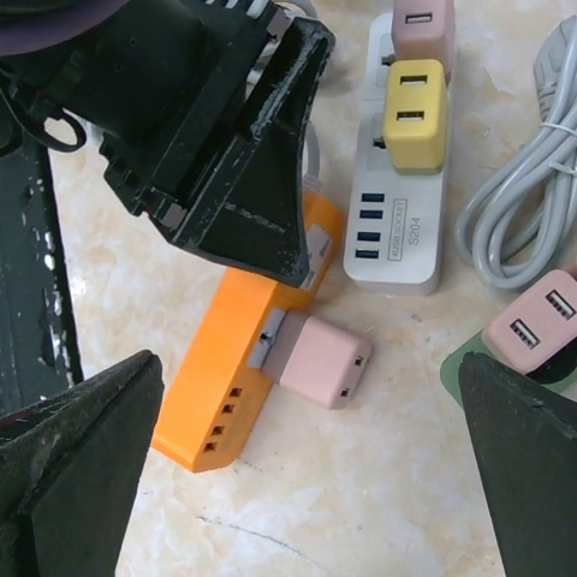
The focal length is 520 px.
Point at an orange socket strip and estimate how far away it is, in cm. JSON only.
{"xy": [219, 391], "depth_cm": 26.2}
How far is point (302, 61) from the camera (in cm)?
19.2
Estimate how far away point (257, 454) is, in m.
0.303
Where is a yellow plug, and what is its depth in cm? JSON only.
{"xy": [417, 87], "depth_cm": 23.6}
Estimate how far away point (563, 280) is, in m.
0.205
